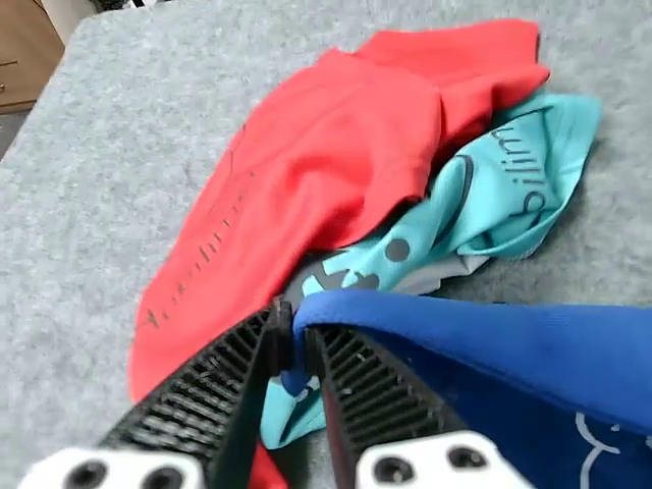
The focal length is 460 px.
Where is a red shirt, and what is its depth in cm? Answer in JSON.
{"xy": [336, 153], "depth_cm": 18.9}
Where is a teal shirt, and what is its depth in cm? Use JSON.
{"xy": [499, 195], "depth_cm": 18.5}
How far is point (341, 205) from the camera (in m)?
0.18
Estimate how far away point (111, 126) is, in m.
0.40
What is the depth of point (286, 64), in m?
0.34
